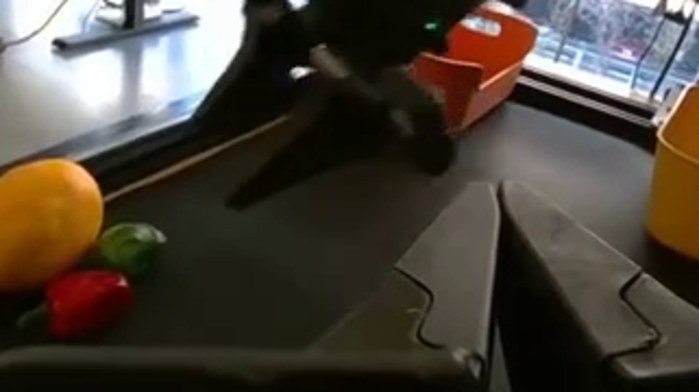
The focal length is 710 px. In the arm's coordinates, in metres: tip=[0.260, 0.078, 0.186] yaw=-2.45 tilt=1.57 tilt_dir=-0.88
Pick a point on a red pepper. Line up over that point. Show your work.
Red pepper: at (92, 295)
Going straight down, the gripper lands: below the picture
Offset right in the picture ≈ -0.133 m
Offset up in the picture ≈ 0.186 m
Picture right, in the arm's axes = (cos(yaw), sin(yaw)) = (cos(-2.45), sin(-2.45)) = (-0.770, -0.638)
Picture up, in the arm's axes = (-sin(yaw), cos(yaw)) = (0.638, -0.770)
Move = offset right * picture right + offset up * picture up = -0.133 * (-0.770, -0.638) + 0.186 * (0.638, -0.770) = (0.221, -0.058) m
New position = tip + move = (0.260, 0.078) + (0.221, -0.058) = (0.481, 0.020) m
Distance to move = sqrt(0.221^2 + (-0.058)^2) = 0.228 m
Lined up to begin with (within 0.02 m)? 0.228 >= 0.02, so no
